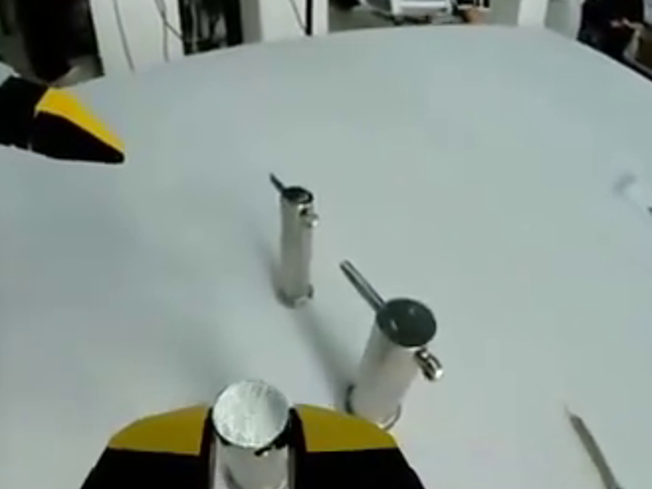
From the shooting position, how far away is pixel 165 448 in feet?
0.265

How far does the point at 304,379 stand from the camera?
0.179m

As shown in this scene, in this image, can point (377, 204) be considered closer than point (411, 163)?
Yes

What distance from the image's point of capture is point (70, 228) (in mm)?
235

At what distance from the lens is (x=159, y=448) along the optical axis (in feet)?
0.262

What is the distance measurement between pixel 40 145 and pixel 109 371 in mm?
110

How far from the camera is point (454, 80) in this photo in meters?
0.457

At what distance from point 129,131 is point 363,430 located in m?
0.329

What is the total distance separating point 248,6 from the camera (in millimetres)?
1846

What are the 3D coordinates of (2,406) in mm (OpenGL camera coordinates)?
(-145, -81, -142)

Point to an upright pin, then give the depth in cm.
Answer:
[252, 426], 10.1 cm

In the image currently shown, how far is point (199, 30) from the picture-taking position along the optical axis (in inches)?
86.66

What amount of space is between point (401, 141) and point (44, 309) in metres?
0.287

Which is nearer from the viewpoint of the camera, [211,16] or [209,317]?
[209,317]

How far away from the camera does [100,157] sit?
0.546 ft

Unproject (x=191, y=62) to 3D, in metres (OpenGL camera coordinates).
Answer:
(-0.159, 0.226, -0.463)

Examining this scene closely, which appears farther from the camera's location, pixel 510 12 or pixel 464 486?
pixel 510 12

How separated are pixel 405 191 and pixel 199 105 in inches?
8.41
